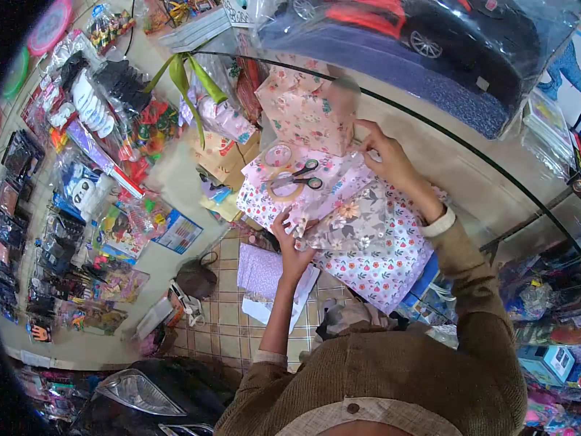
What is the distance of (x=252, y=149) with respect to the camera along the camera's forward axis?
41.30 inches

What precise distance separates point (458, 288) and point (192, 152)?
119.1 cm

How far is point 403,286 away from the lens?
433mm

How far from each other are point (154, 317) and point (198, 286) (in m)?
0.50

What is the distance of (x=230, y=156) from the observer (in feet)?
3.24

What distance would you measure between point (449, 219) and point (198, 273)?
1.71 m

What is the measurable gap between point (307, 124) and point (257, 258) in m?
1.08

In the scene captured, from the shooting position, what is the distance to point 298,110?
1.511 feet

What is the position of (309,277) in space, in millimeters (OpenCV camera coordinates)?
(114, 380, 1384)

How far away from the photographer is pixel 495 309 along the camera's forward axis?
207 mm

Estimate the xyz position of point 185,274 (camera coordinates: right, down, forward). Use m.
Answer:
(-0.817, 0.429, 1.548)

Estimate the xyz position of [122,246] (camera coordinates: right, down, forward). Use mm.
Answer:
(-923, 150, 947)

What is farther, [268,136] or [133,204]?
[133,204]

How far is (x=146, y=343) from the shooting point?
1300 millimetres

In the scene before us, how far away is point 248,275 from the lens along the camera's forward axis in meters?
1.43

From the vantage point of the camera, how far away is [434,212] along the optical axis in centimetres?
30.9

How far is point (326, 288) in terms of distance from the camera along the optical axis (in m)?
1.42

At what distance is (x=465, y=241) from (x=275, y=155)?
53.8 centimetres

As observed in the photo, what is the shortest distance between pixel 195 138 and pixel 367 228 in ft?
3.08
